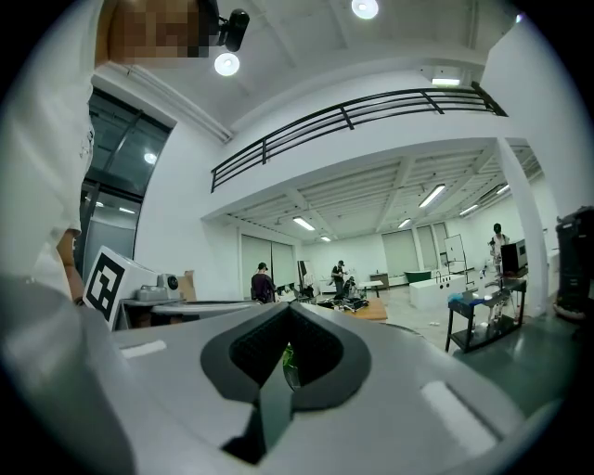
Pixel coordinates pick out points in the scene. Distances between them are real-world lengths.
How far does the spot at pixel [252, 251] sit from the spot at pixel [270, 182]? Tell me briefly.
approx 10.0ft
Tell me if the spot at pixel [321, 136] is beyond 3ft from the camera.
yes
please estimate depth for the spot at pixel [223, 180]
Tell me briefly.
The camera is 9.6ft from the spot at pixel [223, 180].
